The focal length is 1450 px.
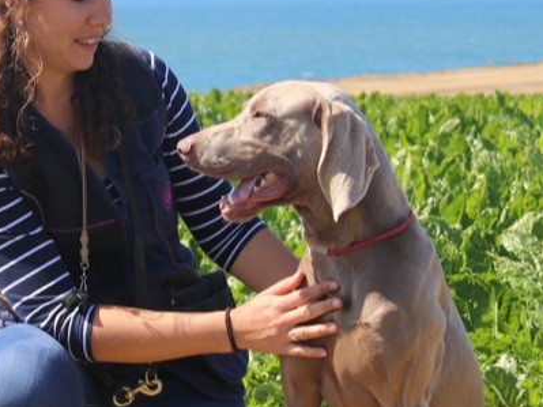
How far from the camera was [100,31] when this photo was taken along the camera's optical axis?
436 centimetres

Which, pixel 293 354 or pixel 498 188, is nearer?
pixel 293 354

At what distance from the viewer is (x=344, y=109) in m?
3.53

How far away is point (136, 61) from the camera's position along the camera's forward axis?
15.0 feet

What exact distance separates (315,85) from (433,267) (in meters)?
0.56

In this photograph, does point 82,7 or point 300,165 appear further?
point 82,7

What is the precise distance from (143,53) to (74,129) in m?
0.39

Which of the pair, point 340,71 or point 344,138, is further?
point 340,71

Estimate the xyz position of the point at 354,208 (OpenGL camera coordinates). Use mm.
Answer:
(208, -14, -3674)

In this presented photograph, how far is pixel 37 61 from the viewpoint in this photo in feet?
14.4

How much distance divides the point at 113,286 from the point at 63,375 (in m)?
0.42

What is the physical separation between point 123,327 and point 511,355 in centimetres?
201

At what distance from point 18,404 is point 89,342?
0.94ft

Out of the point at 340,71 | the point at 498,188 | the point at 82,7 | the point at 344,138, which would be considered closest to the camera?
the point at 344,138

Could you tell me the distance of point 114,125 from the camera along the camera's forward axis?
4.45 meters

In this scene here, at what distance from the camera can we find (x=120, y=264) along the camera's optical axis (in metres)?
4.56

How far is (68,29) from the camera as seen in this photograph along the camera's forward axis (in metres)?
4.28

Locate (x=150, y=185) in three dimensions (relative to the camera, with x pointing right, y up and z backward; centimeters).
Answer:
(-38, 6, -456)

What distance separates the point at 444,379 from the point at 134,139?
4.21 ft

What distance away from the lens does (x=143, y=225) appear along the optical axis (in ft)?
14.9

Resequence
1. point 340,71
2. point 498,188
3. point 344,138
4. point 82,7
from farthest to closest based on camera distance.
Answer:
point 340,71 → point 498,188 → point 82,7 → point 344,138

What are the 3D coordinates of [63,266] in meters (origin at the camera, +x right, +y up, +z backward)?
(-0.63, -0.19, -4.36)

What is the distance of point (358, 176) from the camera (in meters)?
3.53
